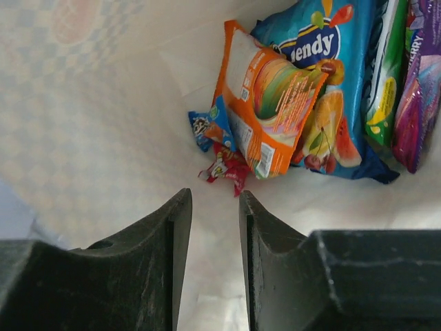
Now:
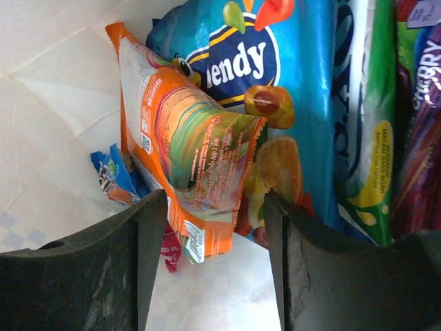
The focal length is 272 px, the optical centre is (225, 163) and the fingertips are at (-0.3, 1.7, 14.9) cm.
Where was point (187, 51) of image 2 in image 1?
[280, 40]
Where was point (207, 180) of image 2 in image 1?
[286, 111]
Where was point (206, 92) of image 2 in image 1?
[291, 63]
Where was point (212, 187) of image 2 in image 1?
[287, 116]
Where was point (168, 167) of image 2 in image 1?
[259, 106]
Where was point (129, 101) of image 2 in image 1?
[235, 69]
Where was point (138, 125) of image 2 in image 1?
[241, 83]
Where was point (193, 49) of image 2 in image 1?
[285, 39]
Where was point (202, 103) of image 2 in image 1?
[291, 65]
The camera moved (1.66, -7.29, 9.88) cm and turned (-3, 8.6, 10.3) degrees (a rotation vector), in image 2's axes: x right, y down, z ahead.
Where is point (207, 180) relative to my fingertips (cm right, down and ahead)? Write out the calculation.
Match in image 1: (286, 111)
Lens distortion: small
With the camera's turn undone = (286, 111) rotated by (3, -8.6, -10.3) degrees = (234, 91)
Shift in y = 91 - 180 = -89 px
Pixels from centre = 91 - 163 = -72 px
Depth = (focal length * move down - pixels from centre * move ahead) / shift = (272 * (-7.29) - (-72) * 9.88) / (-89) = (-1982.88 - (-711.36)) / (-89) = -1271.52 / (-89) = 14.3 cm
Right of the camera = (x - centre x) * depth / focal length = (207 - 225) * 14.3 / 272 = -0.9 cm
Down from the camera = (y - centre y) * depth / focal length = (180 - 163) * 14.3 / 272 = 0.9 cm
From the fingertips = (right, down, depth) - fingertips = (-0.9, 0.9, 14.3) - (-0.3, 1.7, 14.9) = (-0.6, -0.8, -0.6) cm
Between the fingers? maybe
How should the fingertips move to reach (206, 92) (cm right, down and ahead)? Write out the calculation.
Match in image 1: (291, 63)
Lens distortion: small
With the camera's turn undone = (291, 63) rotated by (3, -8.6, -10.3) degrees = (230, 42)
Shift in y = 42 - 92 = -50 px
Pixels from centre = 42 - 163 = -121 px
Depth = (focal length * move down - pixels from centre * move ahead) / shift = (272 * (-7.29) - (-121) * 9.88) / (-50) = (-1982.88 - (-1195.48)) / (-50) = -787.4 / (-50) = 15.7 cm
Right of the camera = (x - centre x) * depth / focal length = (206 - 225) * 15.7 / 272 = -1.1 cm
Down from the camera = (y - centre y) * depth / focal length = (92 - 163) * 15.7 / 272 = -4.1 cm
From the fingertips = (right, down, depth) - fingertips = (-1.1, -4.1, 15.7) - (-0.3, 1.7, 14.9) = (-0.8, -5.8, 0.8) cm
Between the fingers? no
